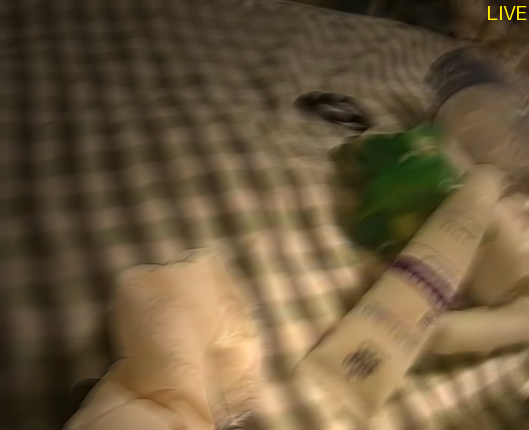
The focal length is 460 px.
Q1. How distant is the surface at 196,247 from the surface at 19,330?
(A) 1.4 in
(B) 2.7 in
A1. (B) 2.7 in

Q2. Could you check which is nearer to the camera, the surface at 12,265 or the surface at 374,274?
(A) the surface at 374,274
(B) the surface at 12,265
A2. (B) the surface at 12,265

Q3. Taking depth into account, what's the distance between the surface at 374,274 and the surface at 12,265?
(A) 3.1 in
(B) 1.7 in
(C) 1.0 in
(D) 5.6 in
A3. (D) 5.6 in

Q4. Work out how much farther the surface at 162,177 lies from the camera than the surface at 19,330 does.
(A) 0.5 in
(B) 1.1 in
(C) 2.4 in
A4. (C) 2.4 in

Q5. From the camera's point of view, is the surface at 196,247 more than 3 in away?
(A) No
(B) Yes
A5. (B) Yes

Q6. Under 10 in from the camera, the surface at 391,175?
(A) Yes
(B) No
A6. (A) Yes

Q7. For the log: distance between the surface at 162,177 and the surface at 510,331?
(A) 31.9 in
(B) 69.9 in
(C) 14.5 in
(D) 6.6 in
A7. (D) 6.6 in

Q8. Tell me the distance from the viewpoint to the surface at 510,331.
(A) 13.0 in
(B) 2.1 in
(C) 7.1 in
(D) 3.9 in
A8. (C) 7.1 in

